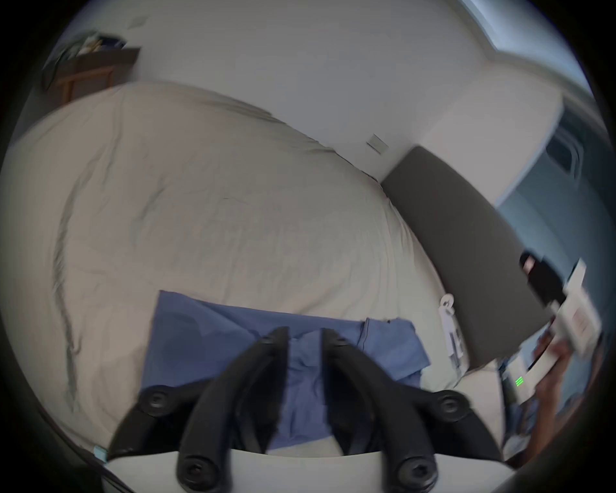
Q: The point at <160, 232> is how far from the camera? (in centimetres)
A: 20.2 cm
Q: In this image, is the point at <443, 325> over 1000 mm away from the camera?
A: No
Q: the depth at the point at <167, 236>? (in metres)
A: 0.205 m
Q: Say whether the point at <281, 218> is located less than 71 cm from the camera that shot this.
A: Yes
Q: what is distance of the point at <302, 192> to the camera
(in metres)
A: 0.505 m
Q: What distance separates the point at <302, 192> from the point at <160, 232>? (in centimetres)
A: 38.1 cm
